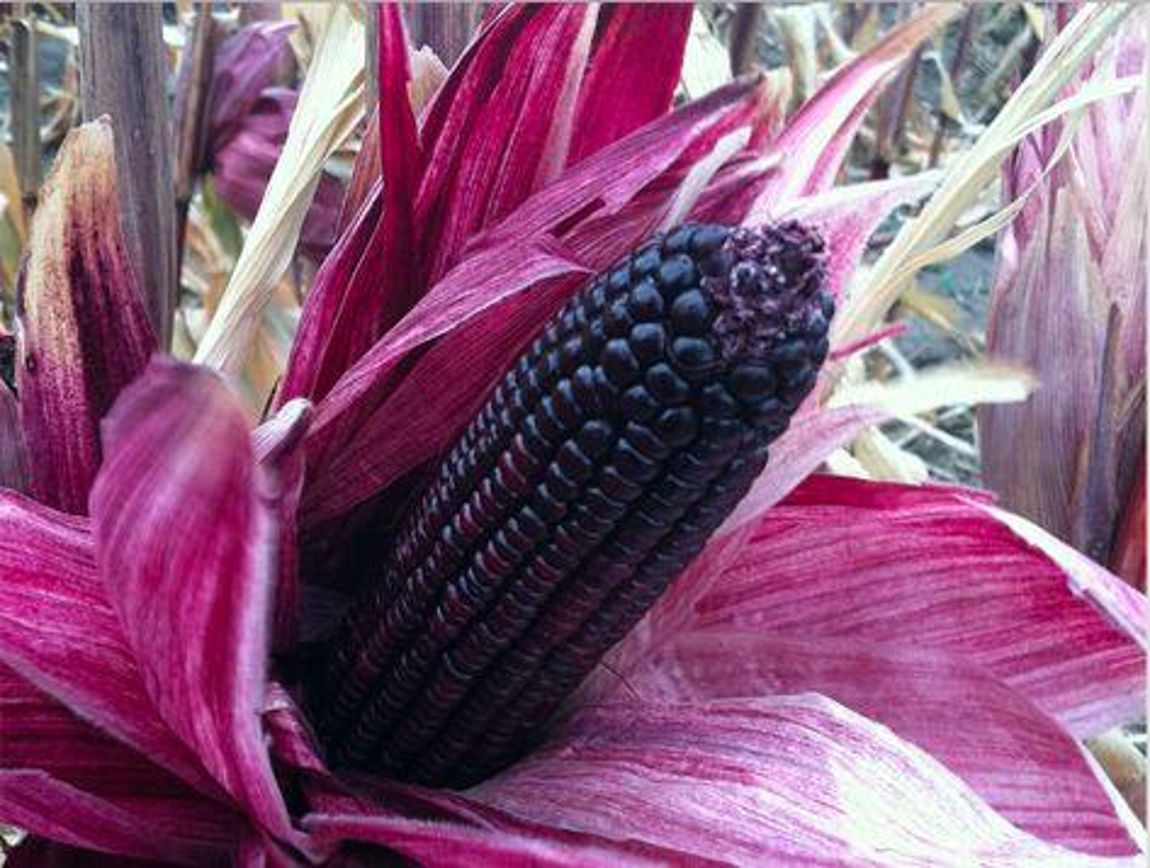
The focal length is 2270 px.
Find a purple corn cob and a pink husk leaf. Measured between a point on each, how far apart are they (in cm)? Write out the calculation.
Purple corn cob: pixel (575, 499), depth: about 46.3 cm
Pink husk leaf: pixel (915, 716), depth: about 52.8 cm
Gap in the image plane: about 9.5 cm
Depth gap = 52.8 - 46.3 = 6.5 cm
Total distance = sqrt(gap in the image plane^2 + depth gap^2) = sqrt(9.5^2 + 6.5^2) = 11.5 cm
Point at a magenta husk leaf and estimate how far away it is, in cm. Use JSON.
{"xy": [759, 788], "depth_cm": 47.4}
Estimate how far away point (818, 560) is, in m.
0.532
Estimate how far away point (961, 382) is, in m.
0.500
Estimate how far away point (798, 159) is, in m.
0.530
